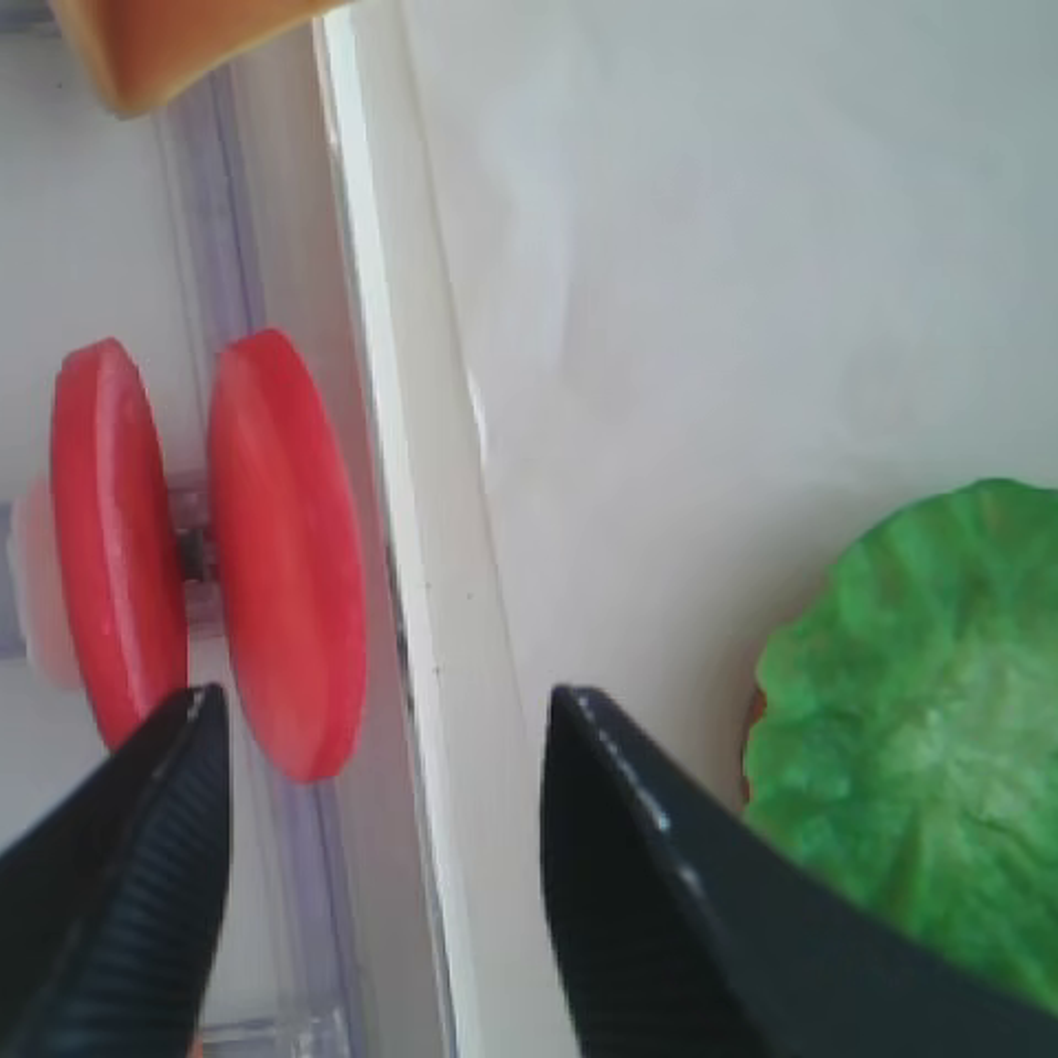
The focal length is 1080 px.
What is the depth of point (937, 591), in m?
0.238
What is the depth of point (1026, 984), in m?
0.243
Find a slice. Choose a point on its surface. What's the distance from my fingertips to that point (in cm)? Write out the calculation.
Where the fingertips would meet: at (391, 729), depth ≈ 12.1 cm
Slice: at (278, 486), depth ≈ 17.3 cm
Ahead = object depth - fingertip depth = 17.3 - 12.1 = 5.2 cm
Right of the fingertips ≈ -1.8 cm
Down from the fingertips ≈ -2.7 cm
Straight-line distance = √(ahead² + right² + down²) = √(5.2² + (-1.8)² + (-2.7)²) = 6.1 cm
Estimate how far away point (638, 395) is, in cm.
25.2
